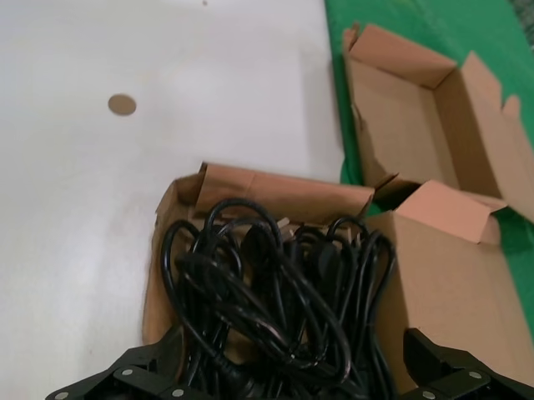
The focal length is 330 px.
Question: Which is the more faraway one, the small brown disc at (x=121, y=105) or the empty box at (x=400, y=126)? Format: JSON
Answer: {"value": "empty box"}

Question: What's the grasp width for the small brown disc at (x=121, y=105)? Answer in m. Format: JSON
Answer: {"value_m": 0.026}

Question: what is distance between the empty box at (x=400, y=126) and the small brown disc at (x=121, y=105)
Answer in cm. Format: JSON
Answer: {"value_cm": 36.9}

